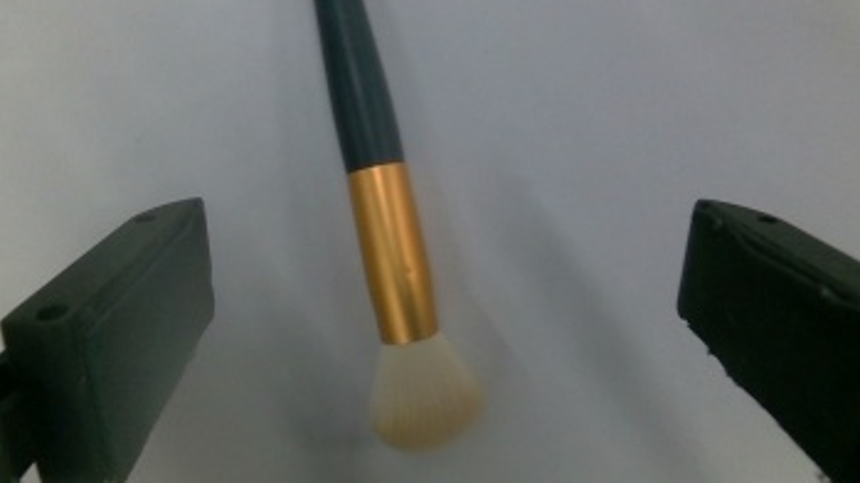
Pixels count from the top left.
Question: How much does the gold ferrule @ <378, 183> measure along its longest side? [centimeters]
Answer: Estimated 4.5 centimeters.

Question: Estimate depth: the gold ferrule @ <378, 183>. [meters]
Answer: The gold ferrule @ <378, 183> sits about 0.140 meters away.

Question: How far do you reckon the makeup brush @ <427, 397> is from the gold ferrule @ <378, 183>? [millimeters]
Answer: Around 67 millimeters, point to point.

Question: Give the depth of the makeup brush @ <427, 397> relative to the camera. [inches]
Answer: Roughly 6.2 inches.

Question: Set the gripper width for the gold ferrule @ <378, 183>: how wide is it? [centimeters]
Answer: I'd put it at 1.6 centimeters.

